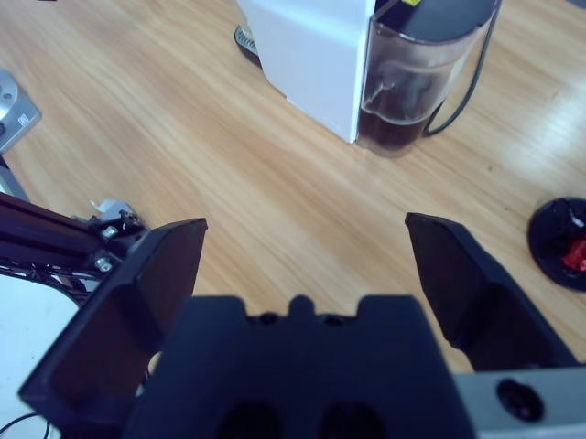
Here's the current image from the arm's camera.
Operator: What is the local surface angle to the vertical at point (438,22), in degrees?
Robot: 90 degrees.
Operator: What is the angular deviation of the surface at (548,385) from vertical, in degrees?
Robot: 50 degrees.
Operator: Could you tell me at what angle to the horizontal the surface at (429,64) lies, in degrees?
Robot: 85 degrees.
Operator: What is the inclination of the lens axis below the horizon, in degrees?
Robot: 70 degrees.
